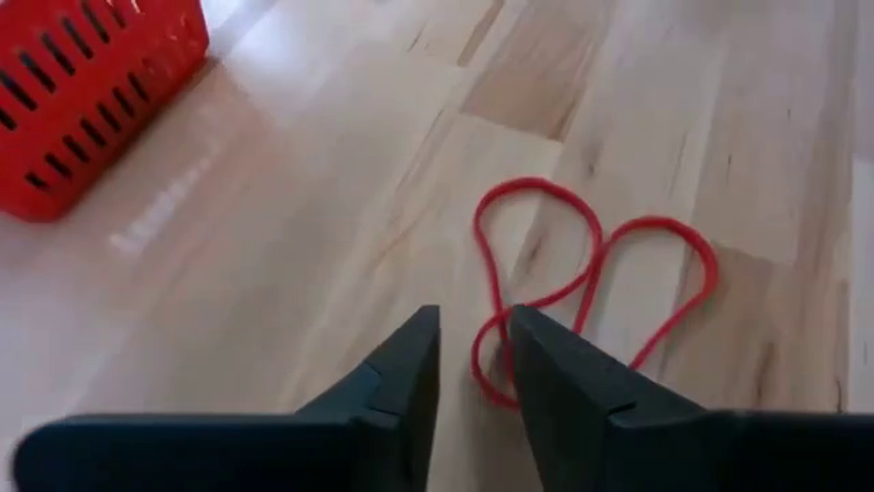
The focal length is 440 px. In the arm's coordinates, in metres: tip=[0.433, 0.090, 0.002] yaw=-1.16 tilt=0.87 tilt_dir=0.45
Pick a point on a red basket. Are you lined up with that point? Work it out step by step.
Red basket: at (101, 56)
Spot straight below the gripper: (479, 339)
Error right in the picture ≈ -0.107 m
Error up in the picture ≈ 0.074 m
Picture right, in the arm's axes = (cos(yaw), sin(yaw)) = (cos(-1.16), sin(-1.16)) = (0.399, -0.917)
Picture up, in the arm's axes = (-sin(yaw), cos(yaw)) = (0.917, 0.399)
Move = error right × picture right + error up × picture up = -0.107 × (0.399, -0.917) + 0.074 × (0.917, 0.399) = (0.025, 0.128) m
Goal = tip + move = (0.433, 0.090) + (0.025, 0.128) = (0.458, 0.218) m
Length of the move = √(0.025² + 0.128²) = 0.130 m
Lined up (within 0.02 m)? 0.130 ≥ 0.02, so no
